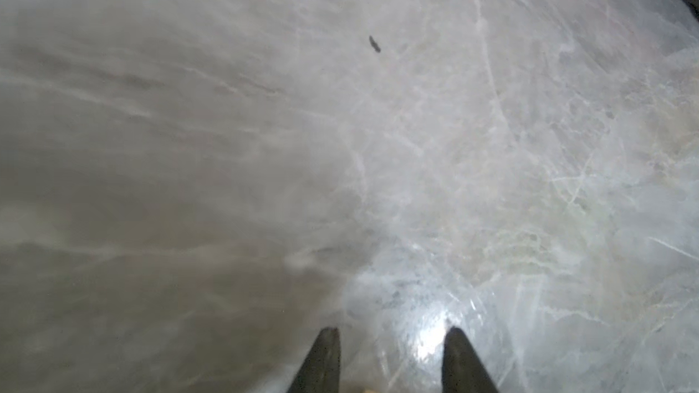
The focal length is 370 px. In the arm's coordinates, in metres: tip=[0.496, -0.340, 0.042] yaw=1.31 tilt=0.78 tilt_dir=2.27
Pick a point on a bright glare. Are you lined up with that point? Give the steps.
Bright glare: pixel (428, 330)
Spot straight below the gripper: (350, 326)
Offset right in the image ≈ 0.029 m
Offset up in the image ≈ -0.006 m
Image right, in the arm's axes = (cos(yaw), sin(yaw)) = (cos(1.31), sin(1.31)) = (0.258, 0.966)
Image up, in the arm's axes = (-sin(yaw), cos(yaw)) = (-0.966, 0.258)
Move = offset right × image right + offset up × image up = 0.029 × (0.258, 0.966) + (-0.006) × (-0.966, 0.258) = (0.013, 0.026) m
Target = tip + move = (0.496, -0.340) + (0.013, 0.026) = (0.509, -0.314) m
Length of the move = √(0.013² + 0.026²) = 0.029 m
Lined up (within 0.02 m)? 0.029 ≥ 0.02, so no
